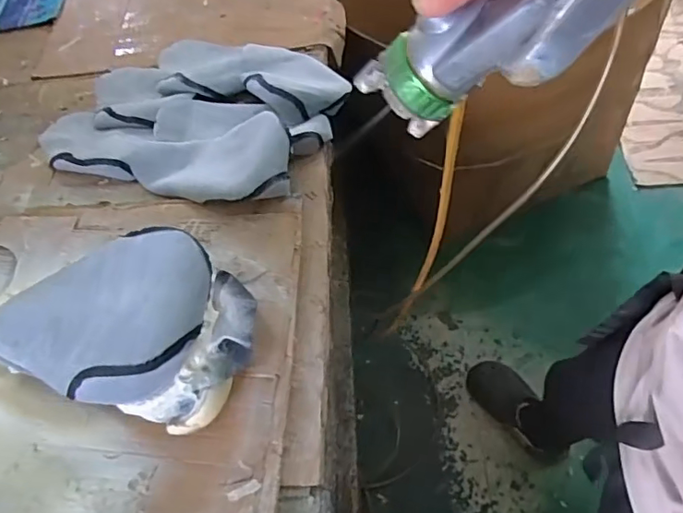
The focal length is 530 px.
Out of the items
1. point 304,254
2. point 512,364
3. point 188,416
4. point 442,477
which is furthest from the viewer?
point 512,364

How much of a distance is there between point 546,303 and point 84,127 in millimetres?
1248

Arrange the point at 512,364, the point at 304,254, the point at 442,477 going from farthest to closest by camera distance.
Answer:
the point at 512,364 > the point at 442,477 > the point at 304,254

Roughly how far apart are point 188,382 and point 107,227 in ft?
1.191

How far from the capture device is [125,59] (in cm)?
121.5

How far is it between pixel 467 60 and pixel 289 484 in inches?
23.05

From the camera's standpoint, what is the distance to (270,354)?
0.692 m

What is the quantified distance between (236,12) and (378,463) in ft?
3.752

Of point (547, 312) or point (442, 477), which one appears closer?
point (442, 477)

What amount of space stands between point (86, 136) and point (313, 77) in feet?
1.470

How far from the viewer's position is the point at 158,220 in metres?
0.825

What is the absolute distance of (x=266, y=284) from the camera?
0.738 metres

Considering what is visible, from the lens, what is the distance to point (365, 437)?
135.4 cm

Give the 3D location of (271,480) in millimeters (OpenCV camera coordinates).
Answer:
(-82, 262, 618)

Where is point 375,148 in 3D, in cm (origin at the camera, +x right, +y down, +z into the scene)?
(9.4, -30.1, 146.4)

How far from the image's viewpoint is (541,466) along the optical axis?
1.275 meters

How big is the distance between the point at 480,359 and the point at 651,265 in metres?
0.563

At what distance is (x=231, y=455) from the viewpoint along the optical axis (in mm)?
633

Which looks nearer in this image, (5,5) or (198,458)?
(198,458)

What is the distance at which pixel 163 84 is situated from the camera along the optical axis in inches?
41.03

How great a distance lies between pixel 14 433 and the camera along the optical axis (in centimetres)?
66.2

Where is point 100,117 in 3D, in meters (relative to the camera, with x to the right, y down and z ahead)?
(-0.465, -0.268, 1.015)

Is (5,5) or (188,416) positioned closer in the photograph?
(188,416)
